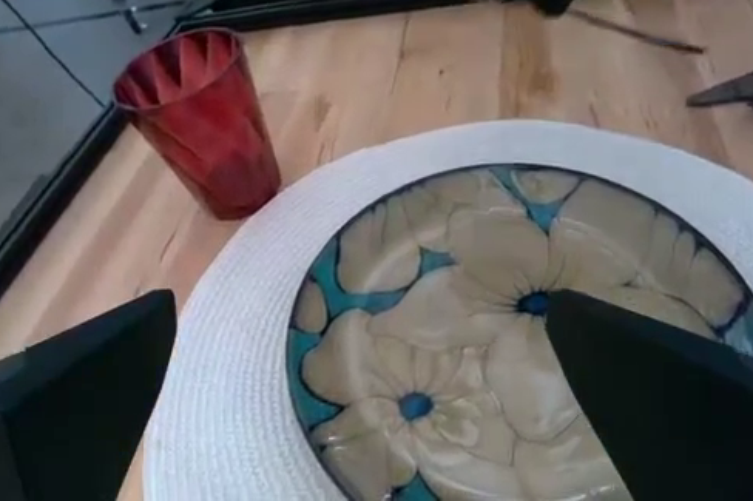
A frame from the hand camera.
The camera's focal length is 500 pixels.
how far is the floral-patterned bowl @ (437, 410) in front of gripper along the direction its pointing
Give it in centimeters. 10.4cm
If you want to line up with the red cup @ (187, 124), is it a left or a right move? Left
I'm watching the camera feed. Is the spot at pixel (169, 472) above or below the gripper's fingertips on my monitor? Below
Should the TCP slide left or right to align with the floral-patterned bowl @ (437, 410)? Right
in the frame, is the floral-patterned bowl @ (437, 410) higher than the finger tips No
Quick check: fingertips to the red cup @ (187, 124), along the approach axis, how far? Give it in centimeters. 22.2cm
